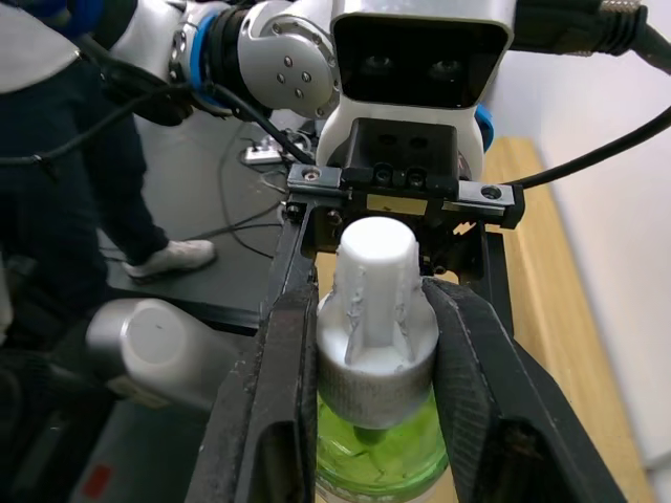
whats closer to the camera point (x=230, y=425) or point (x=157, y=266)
point (x=230, y=425)
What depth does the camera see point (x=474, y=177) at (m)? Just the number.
0.159
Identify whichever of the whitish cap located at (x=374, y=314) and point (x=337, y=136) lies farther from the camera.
point (x=337, y=136)
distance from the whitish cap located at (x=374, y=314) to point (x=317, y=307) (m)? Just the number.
0.015
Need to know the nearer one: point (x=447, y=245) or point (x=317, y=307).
point (x=317, y=307)
